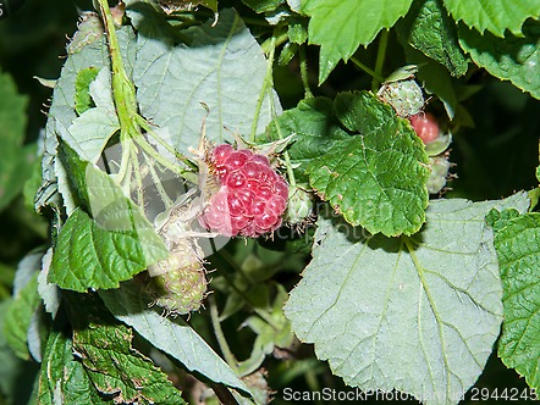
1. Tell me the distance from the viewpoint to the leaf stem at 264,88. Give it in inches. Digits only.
10.9
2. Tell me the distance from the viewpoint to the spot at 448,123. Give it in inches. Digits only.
11.4
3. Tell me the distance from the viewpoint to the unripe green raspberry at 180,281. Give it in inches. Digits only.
10.4
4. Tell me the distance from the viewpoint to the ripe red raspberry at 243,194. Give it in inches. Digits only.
10.3
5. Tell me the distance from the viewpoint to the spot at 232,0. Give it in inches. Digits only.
11.1
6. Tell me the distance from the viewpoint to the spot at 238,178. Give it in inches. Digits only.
10.3
